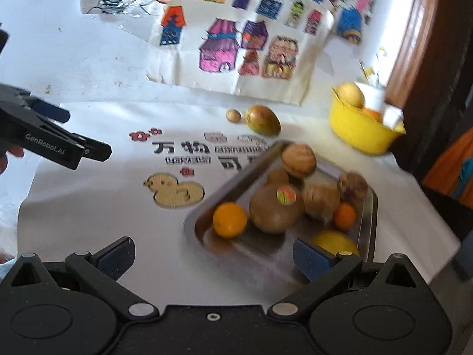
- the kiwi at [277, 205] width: 5.2 centimeters
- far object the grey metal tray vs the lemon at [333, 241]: The grey metal tray
